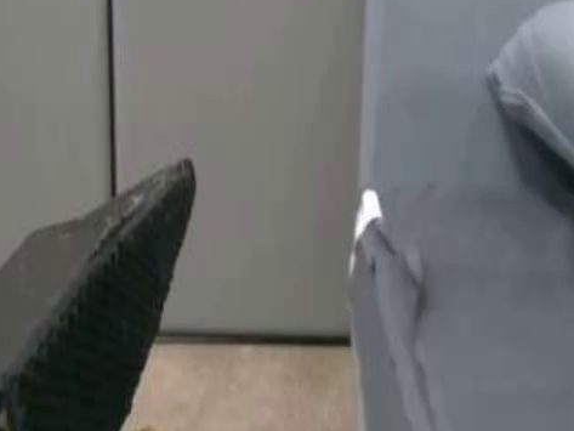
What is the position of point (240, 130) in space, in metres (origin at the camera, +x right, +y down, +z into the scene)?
(-0.077, -0.113, 1.072)

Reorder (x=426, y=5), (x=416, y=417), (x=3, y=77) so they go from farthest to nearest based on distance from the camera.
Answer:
(x=3, y=77) → (x=426, y=5) → (x=416, y=417)

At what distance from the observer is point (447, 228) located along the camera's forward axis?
62.8cm

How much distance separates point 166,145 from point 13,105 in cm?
24.9

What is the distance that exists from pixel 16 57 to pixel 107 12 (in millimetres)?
160

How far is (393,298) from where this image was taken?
0.487 m

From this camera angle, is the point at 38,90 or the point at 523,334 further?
the point at 38,90

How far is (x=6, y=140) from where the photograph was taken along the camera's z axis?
43.37 inches

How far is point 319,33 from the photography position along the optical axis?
1011 millimetres

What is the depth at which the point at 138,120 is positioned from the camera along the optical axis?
42.43 inches

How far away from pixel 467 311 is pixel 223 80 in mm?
688

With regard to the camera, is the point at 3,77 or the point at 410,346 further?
the point at 3,77

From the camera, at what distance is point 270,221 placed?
1.119 meters

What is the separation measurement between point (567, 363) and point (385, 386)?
0.417ft

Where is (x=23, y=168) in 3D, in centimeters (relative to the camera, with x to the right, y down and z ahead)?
(-44.4, -6.4, 111.5)

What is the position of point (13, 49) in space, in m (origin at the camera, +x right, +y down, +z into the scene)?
(-0.438, -0.207, 1.053)

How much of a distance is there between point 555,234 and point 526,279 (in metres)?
0.141

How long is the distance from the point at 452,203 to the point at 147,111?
0.578 metres

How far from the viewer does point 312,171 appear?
3.556ft

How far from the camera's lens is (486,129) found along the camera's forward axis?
839 millimetres

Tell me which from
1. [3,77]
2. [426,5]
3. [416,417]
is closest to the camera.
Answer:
[416,417]

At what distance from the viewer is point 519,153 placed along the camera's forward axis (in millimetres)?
834

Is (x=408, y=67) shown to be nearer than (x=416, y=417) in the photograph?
No
